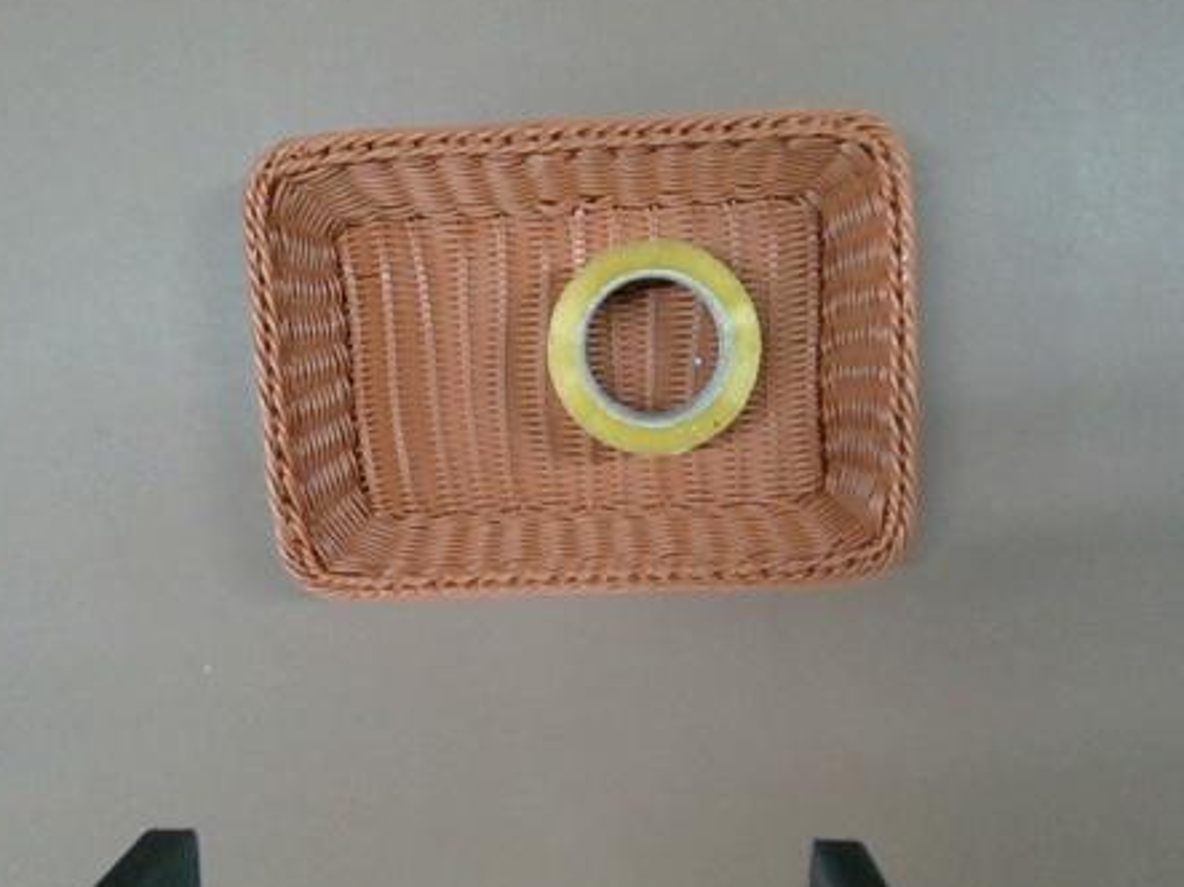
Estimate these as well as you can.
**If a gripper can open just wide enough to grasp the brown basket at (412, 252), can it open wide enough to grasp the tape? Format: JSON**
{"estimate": "yes"}

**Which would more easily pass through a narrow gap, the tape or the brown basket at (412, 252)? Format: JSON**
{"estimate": "the tape"}

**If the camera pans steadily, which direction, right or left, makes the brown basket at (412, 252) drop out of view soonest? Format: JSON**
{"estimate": "right"}

